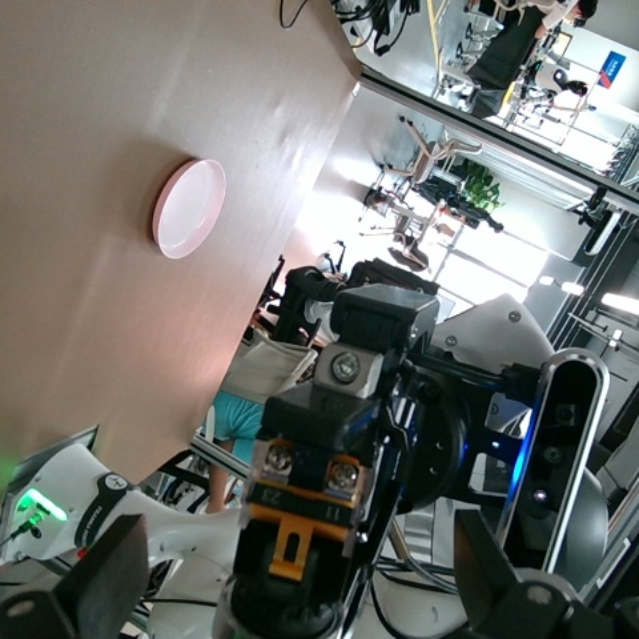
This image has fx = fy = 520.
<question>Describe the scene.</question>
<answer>A pale pink plate sits alone on a brown tabletop, with robotic equipment in the foreground, including a black gripper-like part and a white arm with a glowing green light. Behind the table is a bright room with chairs, people, a green plant and large windows. The view is tilted, so the room appears sideways.</answer>
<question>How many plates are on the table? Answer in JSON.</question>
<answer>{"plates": 1}</answer>
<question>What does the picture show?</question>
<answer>It shows a pale pink plate on a brown table beside robotic equipment in a busy indoor workspace.</answer>
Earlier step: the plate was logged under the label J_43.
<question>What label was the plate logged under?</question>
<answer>The plate was logged under the label J_43.</answer>
